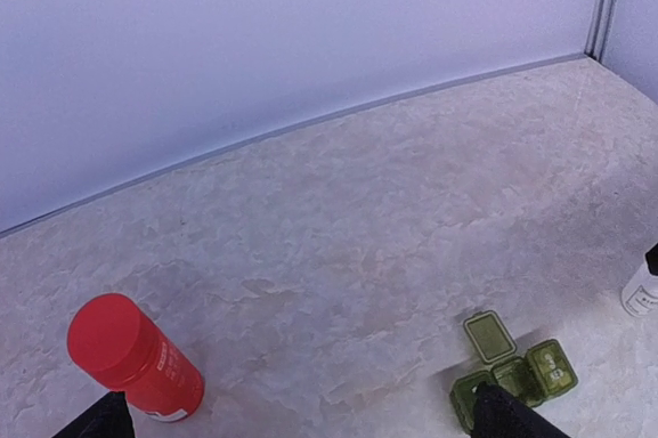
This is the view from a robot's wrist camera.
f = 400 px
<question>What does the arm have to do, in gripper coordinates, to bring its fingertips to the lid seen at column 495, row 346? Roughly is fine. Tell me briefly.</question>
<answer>Shift 0.14 m right, 0.11 m down and 0.12 m forward.</answer>
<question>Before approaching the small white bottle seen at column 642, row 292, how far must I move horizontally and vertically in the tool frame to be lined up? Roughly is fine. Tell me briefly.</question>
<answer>It's 0.30 m right and 0.08 m down.</answer>
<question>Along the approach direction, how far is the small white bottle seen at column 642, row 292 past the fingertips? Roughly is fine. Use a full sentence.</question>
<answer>The approach depth from the fingertips to the small white bottle seen at column 642, row 292 is about 0.14 m.</answer>
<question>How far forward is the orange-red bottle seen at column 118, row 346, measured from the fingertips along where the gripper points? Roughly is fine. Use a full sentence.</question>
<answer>Only counting the approach direction, the orange-red bottle seen at column 118, row 346 is forward of the fingertip plane by 0.08 m.</answer>
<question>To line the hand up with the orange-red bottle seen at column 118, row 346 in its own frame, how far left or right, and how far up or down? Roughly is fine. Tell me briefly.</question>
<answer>Go 0.10 m left and 0.06 m down.</answer>
